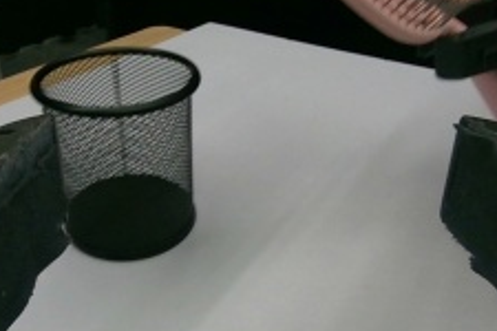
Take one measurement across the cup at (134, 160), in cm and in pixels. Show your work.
Actual size ≈ 12.7 cm
Opposite edges: (106, 49), (158, 252)
Apparent size = sqrt((158 - 106)^2 + (252 - 49)^2) = 210 px
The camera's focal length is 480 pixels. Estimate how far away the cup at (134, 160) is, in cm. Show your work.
Depth = focal length * actual size / apparent size = 480 * 12.7 / 210 = 29.0 cm
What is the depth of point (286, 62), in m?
0.550
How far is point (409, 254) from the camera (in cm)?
28.9
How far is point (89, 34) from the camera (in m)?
2.594
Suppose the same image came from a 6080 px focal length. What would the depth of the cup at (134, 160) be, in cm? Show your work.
Depth = focal length * actual size / apparent size = 6080 * 12.7 / 210 = 367.7 cm
